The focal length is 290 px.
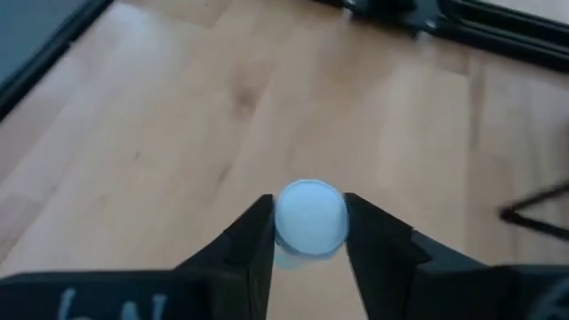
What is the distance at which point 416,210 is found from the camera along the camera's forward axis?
285mm

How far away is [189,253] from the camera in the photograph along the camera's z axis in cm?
25.2

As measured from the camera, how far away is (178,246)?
0.832ft

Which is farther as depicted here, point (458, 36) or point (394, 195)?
point (458, 36)

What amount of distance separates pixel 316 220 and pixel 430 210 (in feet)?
0.76

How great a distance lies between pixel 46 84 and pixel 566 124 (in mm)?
611

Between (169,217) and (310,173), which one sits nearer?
(169,217)

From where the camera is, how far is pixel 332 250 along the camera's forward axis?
0.314 ft

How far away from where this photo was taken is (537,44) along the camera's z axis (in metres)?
0.38

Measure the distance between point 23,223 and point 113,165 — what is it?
0.282 feet

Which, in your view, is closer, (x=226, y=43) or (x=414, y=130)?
(x=414, y=130)

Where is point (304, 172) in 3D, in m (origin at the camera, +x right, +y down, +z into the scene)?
(0.020, 0.015, 0.294)

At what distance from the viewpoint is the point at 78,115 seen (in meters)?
0.30

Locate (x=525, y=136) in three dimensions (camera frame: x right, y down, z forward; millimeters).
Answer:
(283, -25, 334)

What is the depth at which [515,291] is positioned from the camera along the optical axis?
0.122 feet

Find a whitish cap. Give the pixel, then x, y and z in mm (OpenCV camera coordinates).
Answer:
(309,216), at (9, 20, 100)

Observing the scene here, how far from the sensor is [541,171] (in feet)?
1.03

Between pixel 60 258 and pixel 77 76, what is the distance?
203 millimetres
